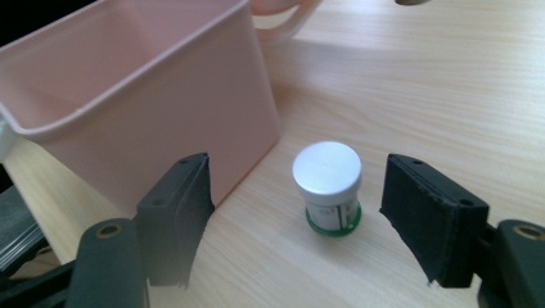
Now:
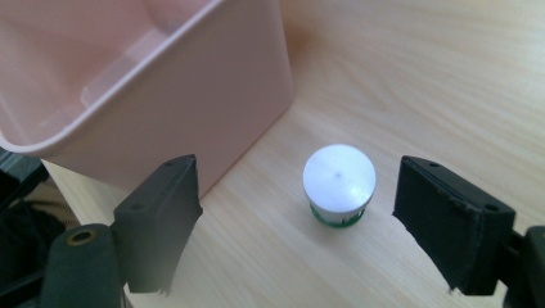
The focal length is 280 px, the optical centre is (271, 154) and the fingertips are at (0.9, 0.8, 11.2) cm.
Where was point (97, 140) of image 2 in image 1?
[100, 131]
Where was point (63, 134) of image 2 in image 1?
[72, 116]
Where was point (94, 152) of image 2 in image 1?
[96, 144]
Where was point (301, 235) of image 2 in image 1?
[300, 248]
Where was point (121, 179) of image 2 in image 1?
[120, 190]
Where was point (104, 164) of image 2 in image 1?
[104, 162]
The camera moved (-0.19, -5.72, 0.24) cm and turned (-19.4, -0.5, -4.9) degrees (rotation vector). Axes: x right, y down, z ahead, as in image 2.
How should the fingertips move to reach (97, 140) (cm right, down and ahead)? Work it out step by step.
Match in image 1: (100, 131)
Lens distortion: small
With the camera's turn undone = (100, 131) rotated by (19.4, 0.5, 4.9) degrees = (93, 13)
Parallax in y = 13 − 140 = -127 px
Pixels from centre = 13 − 154 = -141 px
Depth = (focal length × move down − pixels from centre × move ahead) ÷ parallax = (280 × (-5.72) − (-141) × 0.24) ÷ (-127) = (-1601.6 − (-33.84)) ÷ (-127) = -1567.76 ÷ (-127) = 12.3 cm
Right of the camera = (x − centre x) × depth ÷ focal length = (97 − 271) × 12.3 ÷ 280 = -7.6 cm
Down from the camera = (y − centre y) × depth ÷ focal length = (140 − 154) × 12.3 ÷ 280 = -0.6 cm
Offset = (right, down, depth) − fingertips = (-7.6, -0.6, 12.3) − (0.9, 0.8, 11.2) = (-8.5, -1.4, 1.1) cm
If I closed now, would that point be between the fingertips? no
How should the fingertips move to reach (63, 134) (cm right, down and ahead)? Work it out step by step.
Match in image 1: (72, 116)
Lens distortion: small
With the camera's turn undone = (72, 116) rotated by (19.4, 0.5, 4.9) degrees = (60, -9)
Parallax in y = -9 − 134 = -143 px
Pixels from centre = -9 − 154 = -163 px
Depth = (focal length × move down − pixels from centre × move ahead) ÷ parallax = (280 × (-5.72) − (-163) × 0.24) ÷ (-143) = (-1601.6 − (-39.12)) ÷ (-143) = -1562.48 ÷ (-143) = 10.9 cm
Right of the camera = (x − centre x) × depth ÷ focal length = (63 − 271) × 10.9 ÷ 280 = -8.1 cm
Down from the camera = (y − centre y) × depth ÷ focal length = (134 − 154) × 10.9 ÷ 280 = -0.8 cm
Offset = (right, down, depth) − fingertips = (-8.1, -0.8, 10.9) − (0.9, 0.8, 11.2) = (-9.0, -1.6, -0.3) cm
If I closed now, would that point be between the fingertips? no
